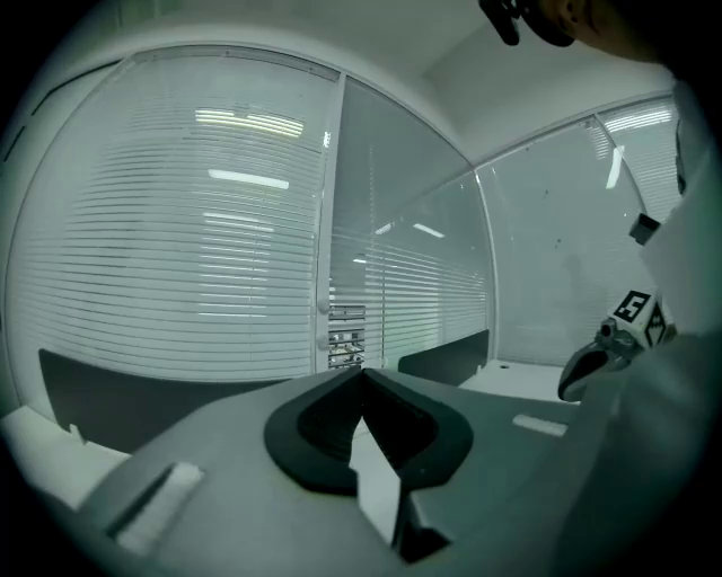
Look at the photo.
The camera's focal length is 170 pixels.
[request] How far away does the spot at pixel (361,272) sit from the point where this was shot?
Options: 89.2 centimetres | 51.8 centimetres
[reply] 51.8 centimetres
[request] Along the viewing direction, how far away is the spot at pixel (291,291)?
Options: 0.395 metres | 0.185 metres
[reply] 0.395 metres
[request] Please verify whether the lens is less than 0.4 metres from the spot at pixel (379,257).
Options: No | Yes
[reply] No
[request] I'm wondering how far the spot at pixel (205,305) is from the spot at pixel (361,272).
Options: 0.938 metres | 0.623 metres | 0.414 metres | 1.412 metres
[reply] 0.414 metres
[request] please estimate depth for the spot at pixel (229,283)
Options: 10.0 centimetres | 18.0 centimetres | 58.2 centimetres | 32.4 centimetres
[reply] 32.4 centimetres
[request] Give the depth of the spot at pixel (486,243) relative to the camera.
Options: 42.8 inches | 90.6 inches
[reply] 42.8 inches
